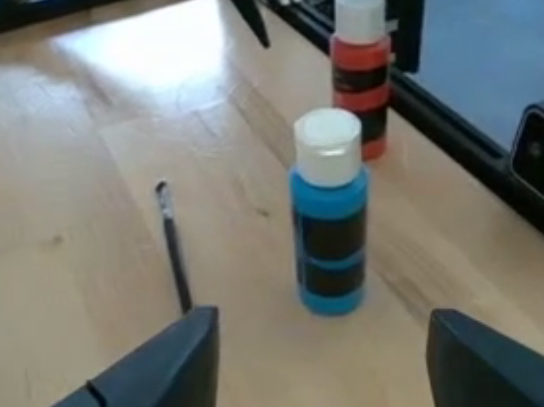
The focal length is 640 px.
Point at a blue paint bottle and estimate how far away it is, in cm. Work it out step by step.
Position in the image: (328, 179)
Edges: (293, 211), (366, 211)
Span in pixels = 366 − 293 = 73 px
True span ≈ 3.1 cm
Distance from the camera = focal length × true span / span in pixels = 640 × 3.1 / 73 = 27.2 cm
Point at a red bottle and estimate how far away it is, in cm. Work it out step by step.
Position in the image: (360, 42)
Edges: (332, 73), (387, 73)
Span in pixels = 387 − 332 = 55 px
True span ≈ 3.1 cm
Distance from the camera = focal length × true span / span in pixels = 640 × 3.1 / 55 = 36.1 cm
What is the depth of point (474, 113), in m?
1.811
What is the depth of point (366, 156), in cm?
39.7
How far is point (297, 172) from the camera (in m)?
0.269
